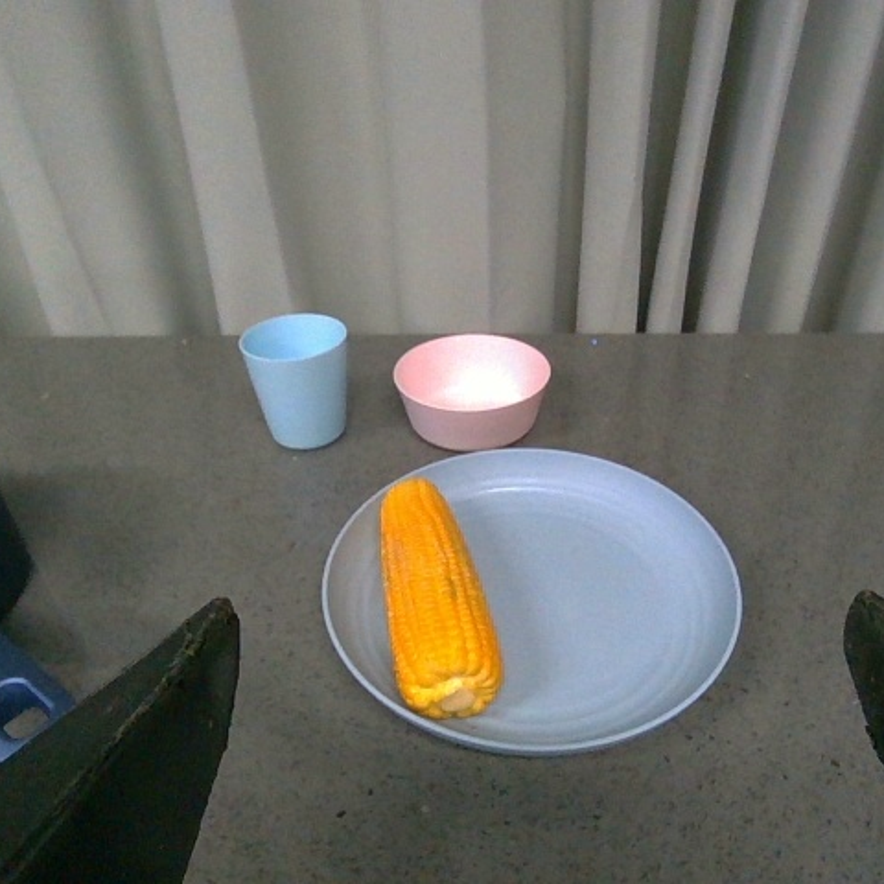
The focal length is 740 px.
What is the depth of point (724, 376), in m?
0.644
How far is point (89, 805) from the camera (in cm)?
6.7
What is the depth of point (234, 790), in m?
0.324
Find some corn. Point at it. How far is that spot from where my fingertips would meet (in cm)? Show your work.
Where the fingertips would meet: pixel (536, 615), depth ≈ 10.0 cm
Corn: pixel (448, 663), depth ≈ 33.1 cm
Ahead = object depth - fingertip depth = 33.1 - 10.0 = 23.1 cm
Right of the fingertips ≈ -2.2 cm
Down from the fingertips ≈ 7.4 cm
Total distance = √(ahead² + right² + down²) = √(23.1² + (-2.2)² + 7.4²) = 24.4 cm
